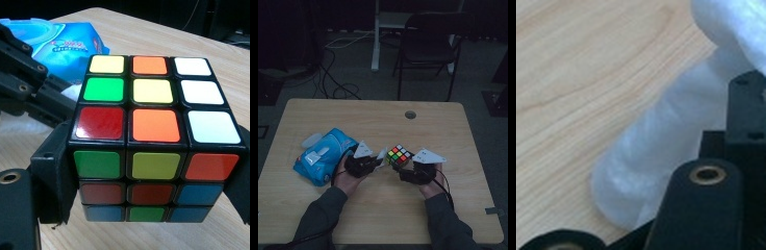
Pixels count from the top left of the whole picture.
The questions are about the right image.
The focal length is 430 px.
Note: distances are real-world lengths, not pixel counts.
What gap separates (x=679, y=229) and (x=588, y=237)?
0.014 metres

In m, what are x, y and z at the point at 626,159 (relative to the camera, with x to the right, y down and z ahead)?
(-0.004, 0.012, 0.151)

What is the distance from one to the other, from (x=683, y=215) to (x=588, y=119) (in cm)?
13.4

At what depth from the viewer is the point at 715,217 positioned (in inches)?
2.45

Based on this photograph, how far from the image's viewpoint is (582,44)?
219mm

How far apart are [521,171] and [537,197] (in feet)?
0.045

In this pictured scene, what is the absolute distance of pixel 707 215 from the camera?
63mm

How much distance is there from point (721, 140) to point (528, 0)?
185 millimetres

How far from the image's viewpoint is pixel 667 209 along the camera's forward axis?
0.215ft

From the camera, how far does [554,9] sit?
237 mm

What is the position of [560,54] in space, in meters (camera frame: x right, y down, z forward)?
(-0.037, -0.034, 0.217)

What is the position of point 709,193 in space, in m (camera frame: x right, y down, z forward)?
(0.011, 0.011, 0.067)

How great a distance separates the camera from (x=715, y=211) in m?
0.063

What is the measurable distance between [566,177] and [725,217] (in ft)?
0.407

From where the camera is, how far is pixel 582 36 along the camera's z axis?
0.732 feet

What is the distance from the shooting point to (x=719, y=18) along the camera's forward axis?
0.323 ft

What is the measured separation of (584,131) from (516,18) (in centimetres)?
8.3

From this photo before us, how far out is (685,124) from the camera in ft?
0.409
